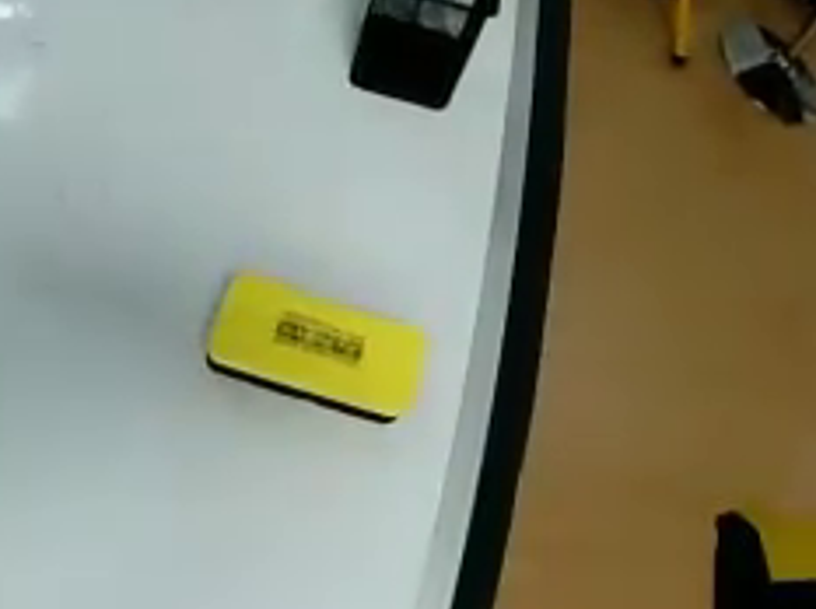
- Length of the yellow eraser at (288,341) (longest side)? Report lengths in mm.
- About 111 mm.
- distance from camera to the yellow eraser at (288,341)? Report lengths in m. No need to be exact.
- About 0.38 m.
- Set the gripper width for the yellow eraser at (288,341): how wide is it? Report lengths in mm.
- About 54 mm.
